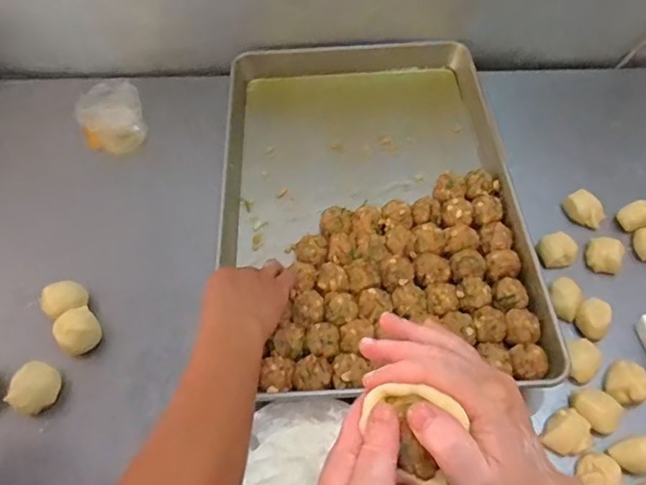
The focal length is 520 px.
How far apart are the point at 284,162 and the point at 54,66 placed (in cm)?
56.4

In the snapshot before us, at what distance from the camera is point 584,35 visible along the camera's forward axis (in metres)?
1.002

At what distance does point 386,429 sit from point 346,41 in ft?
2.834

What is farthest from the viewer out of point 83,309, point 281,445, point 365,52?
point 365,52

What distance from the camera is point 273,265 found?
61.7 centimetres

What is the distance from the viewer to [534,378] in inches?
23.13

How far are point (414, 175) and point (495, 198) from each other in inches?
5.31

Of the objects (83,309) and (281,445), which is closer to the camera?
(281,445)

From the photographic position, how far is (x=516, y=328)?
0.619m

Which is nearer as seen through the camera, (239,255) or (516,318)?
(516,318)

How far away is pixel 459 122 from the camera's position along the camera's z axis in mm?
865

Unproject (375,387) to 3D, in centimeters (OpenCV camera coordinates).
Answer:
(3.3, 9.0, 32.7)

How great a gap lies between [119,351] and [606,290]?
26.71 inches

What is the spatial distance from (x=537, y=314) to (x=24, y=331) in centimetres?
67.0

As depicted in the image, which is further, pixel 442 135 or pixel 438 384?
pixel 442 135

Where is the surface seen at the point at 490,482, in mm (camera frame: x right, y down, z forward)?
(92, 131, 286)

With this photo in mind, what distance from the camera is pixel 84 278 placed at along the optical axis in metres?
0.787

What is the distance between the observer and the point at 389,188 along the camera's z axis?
80.5cm

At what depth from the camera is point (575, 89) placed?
1.058 meters

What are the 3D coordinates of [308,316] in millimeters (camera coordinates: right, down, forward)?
(-18, 91, 636)

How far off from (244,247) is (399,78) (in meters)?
0.445

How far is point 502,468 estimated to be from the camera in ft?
0.946

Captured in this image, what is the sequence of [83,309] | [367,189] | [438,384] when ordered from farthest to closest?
[367,189]
[83,309]
[438,384]
